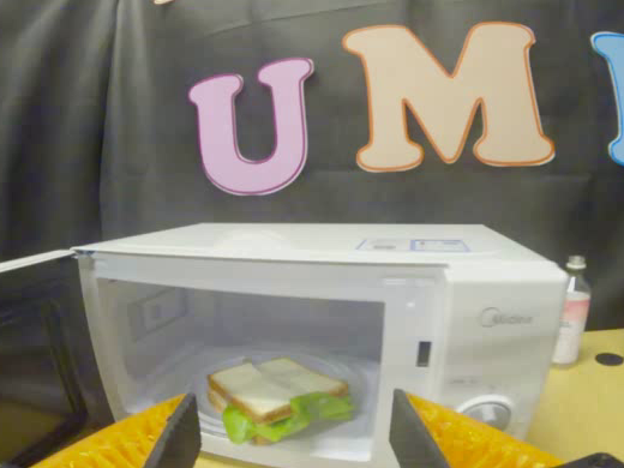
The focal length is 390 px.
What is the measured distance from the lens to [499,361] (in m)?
0.210

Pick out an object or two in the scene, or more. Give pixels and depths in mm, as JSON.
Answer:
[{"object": "microwave", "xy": [469, 327], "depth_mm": 212}]

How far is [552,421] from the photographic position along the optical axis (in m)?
0.345

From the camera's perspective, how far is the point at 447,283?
0.220m

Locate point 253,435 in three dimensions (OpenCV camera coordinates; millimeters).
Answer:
(-51, 205, 303)

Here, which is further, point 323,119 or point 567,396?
point 323,119

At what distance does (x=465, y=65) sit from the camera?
59.7 centimetres

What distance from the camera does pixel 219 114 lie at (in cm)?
77.1

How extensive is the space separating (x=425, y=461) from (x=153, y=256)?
26.2 cm

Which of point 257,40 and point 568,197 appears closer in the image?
point 568,197

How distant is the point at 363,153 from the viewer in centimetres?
68.0

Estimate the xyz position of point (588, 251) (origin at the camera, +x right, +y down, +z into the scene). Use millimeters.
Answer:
(501, 33, 569)

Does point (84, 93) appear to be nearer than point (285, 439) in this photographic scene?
No

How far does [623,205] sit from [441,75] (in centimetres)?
43.3

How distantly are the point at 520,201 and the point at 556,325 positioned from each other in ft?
1.542

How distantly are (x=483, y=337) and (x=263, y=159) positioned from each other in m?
0.619

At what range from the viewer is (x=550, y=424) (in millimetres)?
340

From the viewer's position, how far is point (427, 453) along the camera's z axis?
0.098 metres
